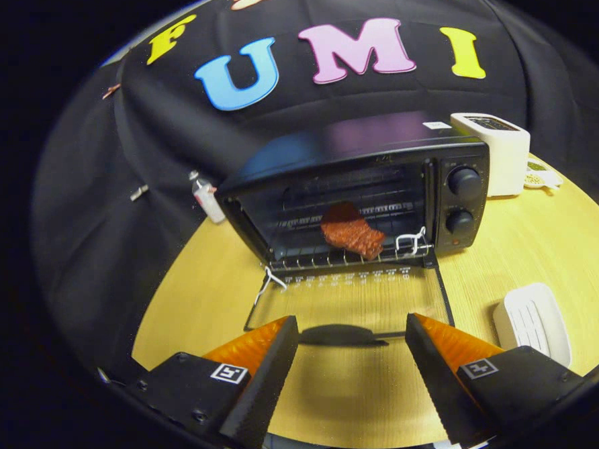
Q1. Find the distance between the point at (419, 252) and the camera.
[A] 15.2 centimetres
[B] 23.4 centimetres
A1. [B] 23.4 centimetres

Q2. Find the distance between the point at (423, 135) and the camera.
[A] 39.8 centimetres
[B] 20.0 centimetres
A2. [B] 20.0 centimetres

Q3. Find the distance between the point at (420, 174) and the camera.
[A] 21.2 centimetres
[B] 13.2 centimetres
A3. [A] 21.2 centimetres

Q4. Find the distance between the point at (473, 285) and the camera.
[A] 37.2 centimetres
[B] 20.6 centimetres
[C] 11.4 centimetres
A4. [B] 20.6 centimetres

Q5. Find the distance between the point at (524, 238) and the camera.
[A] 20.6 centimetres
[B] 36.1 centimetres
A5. [A] 20.6 centimetres

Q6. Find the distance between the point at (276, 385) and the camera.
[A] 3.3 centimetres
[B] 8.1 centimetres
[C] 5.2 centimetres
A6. [B] 8.1 centimetres

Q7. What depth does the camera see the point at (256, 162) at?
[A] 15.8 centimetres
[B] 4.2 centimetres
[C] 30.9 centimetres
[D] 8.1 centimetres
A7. [C] 30.9 centimetres

